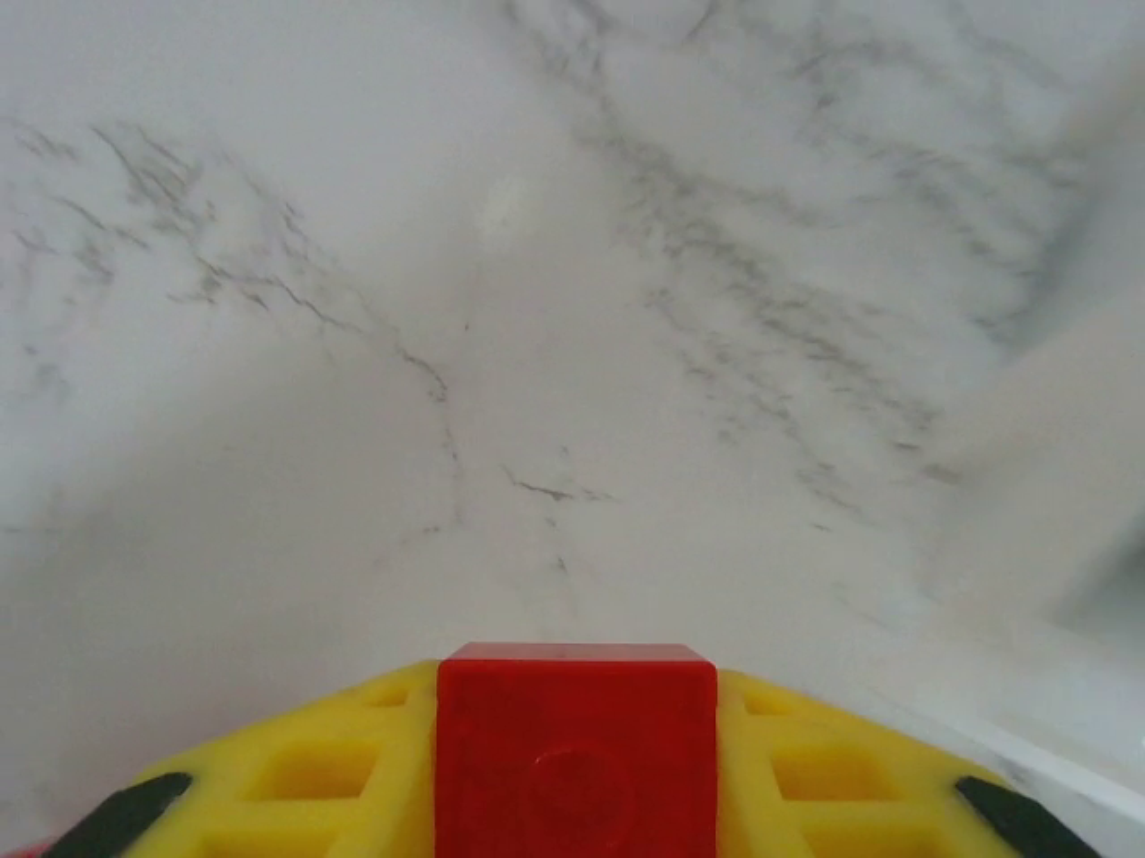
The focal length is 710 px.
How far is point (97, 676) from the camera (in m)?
0.16
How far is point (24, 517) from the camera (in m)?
0.17
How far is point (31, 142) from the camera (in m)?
0.20
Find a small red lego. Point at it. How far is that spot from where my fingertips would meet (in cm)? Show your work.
Where the fingertips would meet: pixel (576, 706), depth ≈ 9.3 cm
Small red lego: pixel (575, 760), depth ≈ 6.8 cm
Forward = object depth - fingertip depth = 6.8 - 9.3 = -2.5 cm
Right of the fingertips ≈ 0.0 cm
Down from the fingertips ≈ -0.4 cm
Distance = √(forward² + right² + down²) = √((-2.5)² + 0.0² + (-0.4)²) = 2.5 cm
